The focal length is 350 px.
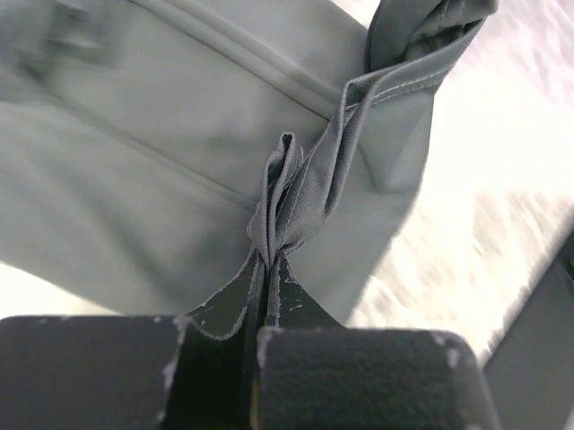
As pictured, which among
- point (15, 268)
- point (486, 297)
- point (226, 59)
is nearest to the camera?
point (15, 268)

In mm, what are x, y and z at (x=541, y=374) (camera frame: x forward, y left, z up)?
(320, -235, -145)

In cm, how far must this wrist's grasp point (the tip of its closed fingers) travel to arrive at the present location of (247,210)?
8.2

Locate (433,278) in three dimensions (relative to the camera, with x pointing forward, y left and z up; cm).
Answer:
(28.4, -12.0, -5.0)

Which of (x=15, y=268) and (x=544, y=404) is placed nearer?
(x=15, y=268)

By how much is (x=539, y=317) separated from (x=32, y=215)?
411mm

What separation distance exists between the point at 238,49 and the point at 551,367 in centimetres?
38.9

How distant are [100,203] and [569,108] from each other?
0.456m

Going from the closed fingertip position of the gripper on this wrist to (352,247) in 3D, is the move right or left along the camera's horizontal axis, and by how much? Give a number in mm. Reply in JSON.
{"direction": "right", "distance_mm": 52}

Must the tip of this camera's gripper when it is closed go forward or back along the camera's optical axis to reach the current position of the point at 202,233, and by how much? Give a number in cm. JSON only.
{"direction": "forward", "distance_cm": 6.8}

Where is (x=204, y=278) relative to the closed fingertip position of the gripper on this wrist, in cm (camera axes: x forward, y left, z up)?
(6.7, 4.4, -2.0)

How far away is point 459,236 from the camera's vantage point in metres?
0.298

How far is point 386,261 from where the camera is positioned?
0.880 feet

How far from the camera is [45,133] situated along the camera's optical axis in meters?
0.192

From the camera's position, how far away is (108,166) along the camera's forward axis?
0.663 ft

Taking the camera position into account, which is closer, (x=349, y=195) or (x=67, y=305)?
(x=67, y=305)

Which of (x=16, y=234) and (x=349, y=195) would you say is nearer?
(x=16, y=234)

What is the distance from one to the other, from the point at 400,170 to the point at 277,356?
224 mm

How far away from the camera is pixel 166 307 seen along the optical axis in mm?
207

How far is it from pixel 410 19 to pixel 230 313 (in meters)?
0.198

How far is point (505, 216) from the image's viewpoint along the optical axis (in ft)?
1.053

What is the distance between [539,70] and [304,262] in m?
0.332

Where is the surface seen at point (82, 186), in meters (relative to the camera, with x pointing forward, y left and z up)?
(0.196, 0.115, 0.017)

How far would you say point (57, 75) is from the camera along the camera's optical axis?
0.639 ft

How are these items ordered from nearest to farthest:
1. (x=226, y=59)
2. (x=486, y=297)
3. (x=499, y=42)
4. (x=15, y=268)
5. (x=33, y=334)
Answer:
(x=33, y=334), (x=15, y=268), (x=226, y=59), (x=486, y=297), (x=499, y=42)

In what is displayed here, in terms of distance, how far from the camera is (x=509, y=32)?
342mm

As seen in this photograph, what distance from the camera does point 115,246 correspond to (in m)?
0.200
